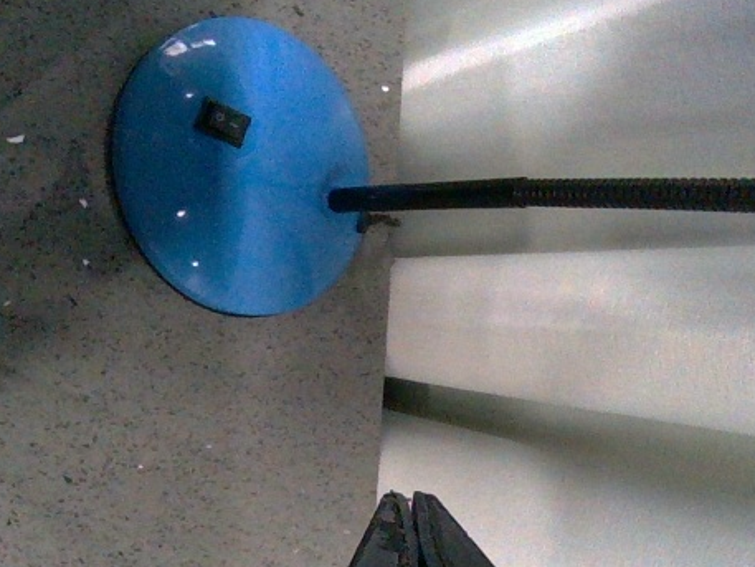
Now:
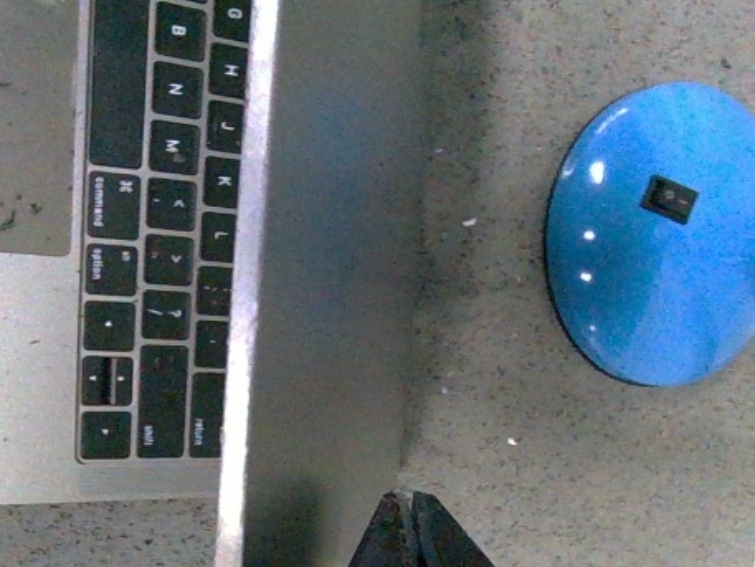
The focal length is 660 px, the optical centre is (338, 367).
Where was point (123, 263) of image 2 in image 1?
out of view
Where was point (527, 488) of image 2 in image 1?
[120, 423]
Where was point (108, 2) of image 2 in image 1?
out of view
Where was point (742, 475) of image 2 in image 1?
[355, 402]
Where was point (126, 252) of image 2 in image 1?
out of view
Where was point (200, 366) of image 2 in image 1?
out of view
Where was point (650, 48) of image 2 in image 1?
out of view
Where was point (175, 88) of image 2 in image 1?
out of view
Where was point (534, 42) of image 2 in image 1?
out of view
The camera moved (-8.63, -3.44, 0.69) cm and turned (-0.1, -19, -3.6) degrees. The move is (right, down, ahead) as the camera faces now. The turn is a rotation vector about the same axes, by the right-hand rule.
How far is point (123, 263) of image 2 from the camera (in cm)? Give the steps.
Match in image 1: out of view, so can't triangulate
Depth ≈ 22.3 cm
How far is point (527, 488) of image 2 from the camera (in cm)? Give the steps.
Match in image 1: (120, 423)
Lens distortion: small
Corrected for the turn = (120, 423) rotated by (0.1, 19, 3.6) degrees = (343, 413)
Parallax in x = 343 − 527 = -184 px
Pixels from centre = 343 − 338 = 5 px
Depth = (focal length × move right − pixels from centre × move ahead) ÷ parallax = (660 × (-8.63) − 5 × 0.69) ÷ (-184) = (-5695.8 − 3.45) ÷ (-184) = -5699.25 ÷ (-184) = 31.0 cm
